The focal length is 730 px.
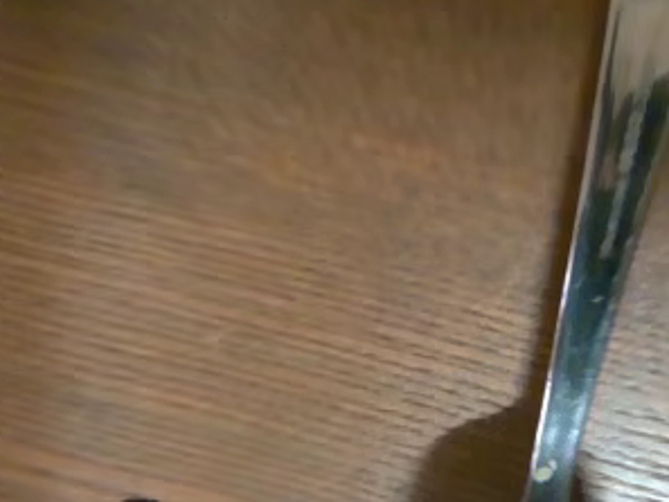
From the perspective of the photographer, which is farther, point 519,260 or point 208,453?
point 208,453

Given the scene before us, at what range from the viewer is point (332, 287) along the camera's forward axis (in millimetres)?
138

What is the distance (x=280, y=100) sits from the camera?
0.429 ft

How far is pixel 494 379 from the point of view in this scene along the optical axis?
5.33 inches

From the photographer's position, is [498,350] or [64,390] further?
[64,390]

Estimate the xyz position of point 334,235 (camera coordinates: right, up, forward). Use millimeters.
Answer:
(0, 3, 135)

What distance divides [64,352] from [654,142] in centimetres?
12.0

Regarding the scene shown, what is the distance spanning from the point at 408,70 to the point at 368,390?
6.1 cm

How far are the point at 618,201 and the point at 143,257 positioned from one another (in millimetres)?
88

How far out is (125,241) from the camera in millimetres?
144

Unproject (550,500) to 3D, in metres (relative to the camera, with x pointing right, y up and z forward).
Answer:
(0.039, -0.046, 0.128)

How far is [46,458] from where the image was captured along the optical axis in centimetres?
16.3

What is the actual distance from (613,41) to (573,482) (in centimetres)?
8.3

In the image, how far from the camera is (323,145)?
0.430 feet

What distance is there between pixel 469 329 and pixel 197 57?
0.225 feet

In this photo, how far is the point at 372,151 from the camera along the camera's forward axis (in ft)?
0.424

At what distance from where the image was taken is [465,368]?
13.6 centimetres

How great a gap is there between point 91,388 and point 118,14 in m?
0.074

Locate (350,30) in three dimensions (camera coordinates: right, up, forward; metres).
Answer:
(0.003, 0.037, 0.125)

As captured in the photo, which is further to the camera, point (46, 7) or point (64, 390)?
point (64, 390)

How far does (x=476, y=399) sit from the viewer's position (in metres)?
0.137
